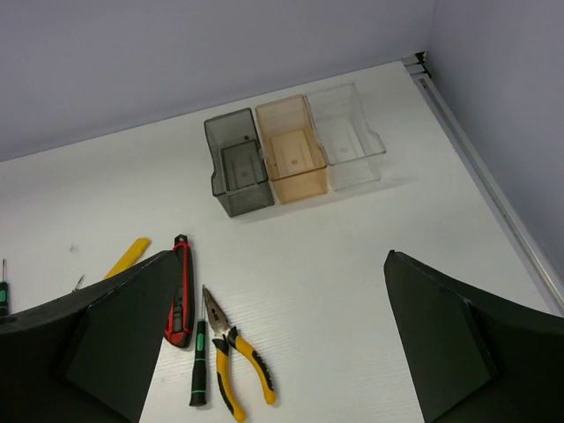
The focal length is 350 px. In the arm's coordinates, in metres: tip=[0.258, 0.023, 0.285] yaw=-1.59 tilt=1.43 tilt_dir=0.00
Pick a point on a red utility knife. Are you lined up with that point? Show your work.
Red utility knife: pixel (181, 316)
Going straight down, the gripper lands at: (328, 366)
Error right in the image: about -0.177 m
Error up in the image: about 0.060 m
Image right, in the arm's axes = (cos(yaw), sin(yaw)) = (cos(-1.59), sin(-1.59)) = (-0.019, -1.000)
Image up, in the arm's axes = (-sin(yaw), cos(yaw)) = (1.000, -0.019)
Move = error right * image right + error up * image up = -0.177 * (-0.019, -1.000) + 0.060 * (1.000, -0.019) = (0.063, 0.176) m
Target = tip + move = (0.258, 0.023) + (0.063, 0.176) = (0.321, 0.199) m
Length of the move = sqrt(0.063^2 + 0.176^2) = 0.187 m
Lined up (within 0.02 m)? 0.187 >= 0.02, so no
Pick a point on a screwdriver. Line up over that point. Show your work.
Screwdriver: pixel (198, 372)
Going straight down, the gripper lands at: (328, 366)
Error right in the image: about -0.147 m
Error up in the image: about -0.005 m
Image right, in the arm's axes = (cos(yaw), sin(yaw)) = (cos(-1.59), sin(-1.59)) = (-0.019, -1.000)
Image up, in the arm's axes = (-sin(yaw), cos(yaw)) = (1.000, -0.019)
Move = error right * image right + error up * image up = -0.147 * (-0.019, -1.000) + (-0.005) * (1.000, -0.019) = (-0.002, 0.147) m
Target = tip + move = (0.258, 0.023) + (-0.002, 0.147) = (0.256, 0.170) m
Length of the move = sqrt((-0.002)^2 + 0.147^2) = 0.147 m
Lined up to begin with (within 0.02 m)? 0.147 >= 0.02, so no
